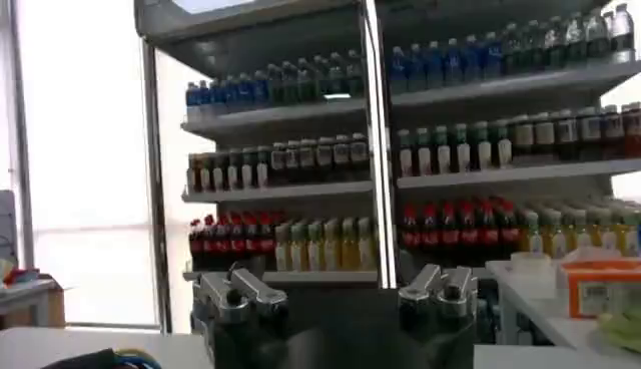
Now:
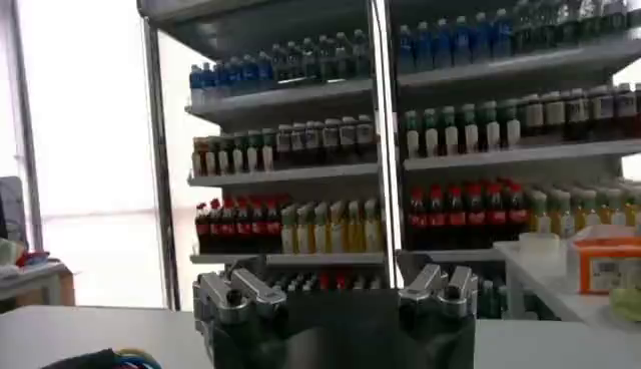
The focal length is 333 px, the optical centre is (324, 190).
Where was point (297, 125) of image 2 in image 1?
[292, 143]
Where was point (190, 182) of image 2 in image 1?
[185, 199]
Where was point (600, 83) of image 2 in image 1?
[588, 105]
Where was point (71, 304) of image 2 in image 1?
[61, 322]
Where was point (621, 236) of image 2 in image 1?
[608, 259]
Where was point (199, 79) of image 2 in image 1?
[196, 97]
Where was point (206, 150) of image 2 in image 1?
[201, 167]
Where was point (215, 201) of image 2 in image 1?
[210, 217]
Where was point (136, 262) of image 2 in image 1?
[129, 277]
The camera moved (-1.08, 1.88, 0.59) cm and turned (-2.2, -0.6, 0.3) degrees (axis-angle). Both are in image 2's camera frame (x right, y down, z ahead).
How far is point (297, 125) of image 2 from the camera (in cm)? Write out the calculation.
In image 1: (292, 143)
Lens distortion: small
Corrected for the turn = (292, 143) rotated by (2.2, 0.6, -0.3) degrees = (295, 130)
Disparity in y = 130 - 125 = 5 px, too small to triangulate
Depth by eye ≈ 145.1 cm
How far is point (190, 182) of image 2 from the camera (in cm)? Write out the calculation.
In image 1: (185, 199)
Lens distortion: small
Corrected for the turn = (185, 199) rotated by (2.2, 0.6, -0.3) degrees = (189, 187)
Disparity in y = 187 - 182 = 5 px, too small to triangulate
Depth by eye ≈ 156.5 cm
